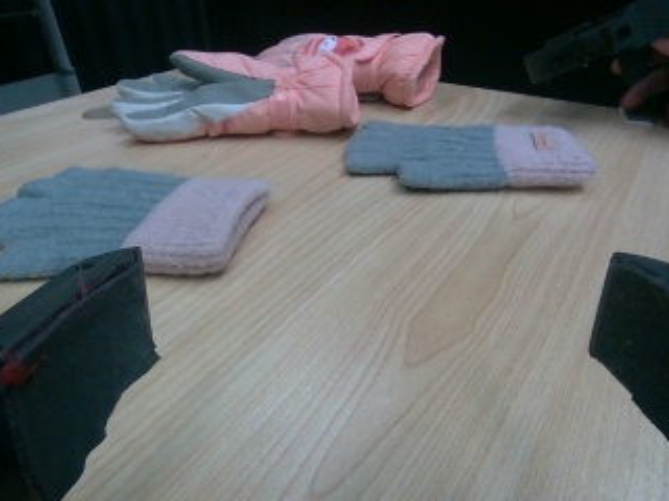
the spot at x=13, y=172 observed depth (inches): 12.8
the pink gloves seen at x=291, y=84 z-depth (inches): 14.2
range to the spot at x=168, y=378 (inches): 6.5
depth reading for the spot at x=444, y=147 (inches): 12.4
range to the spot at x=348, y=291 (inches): 8.0
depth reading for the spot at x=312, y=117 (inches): 13.6
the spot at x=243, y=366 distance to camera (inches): 6.7
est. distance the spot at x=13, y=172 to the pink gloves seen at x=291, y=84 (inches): 8.5
